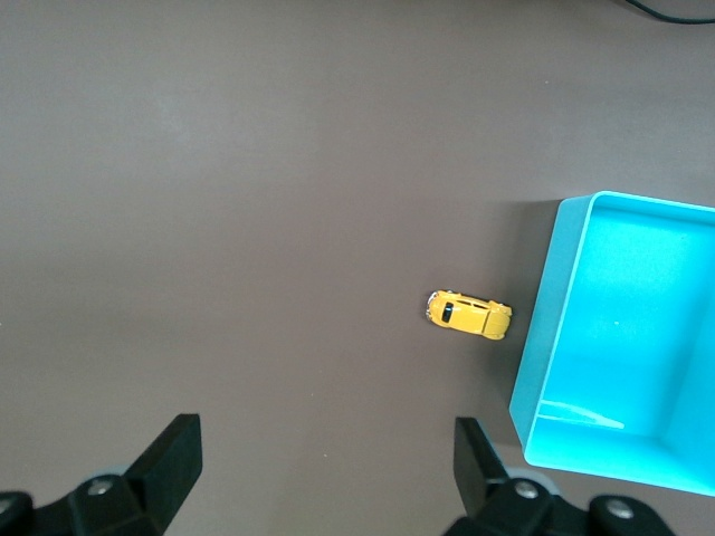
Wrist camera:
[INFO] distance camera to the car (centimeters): 54.2
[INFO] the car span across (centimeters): 4.5
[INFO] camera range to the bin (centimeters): 57.4
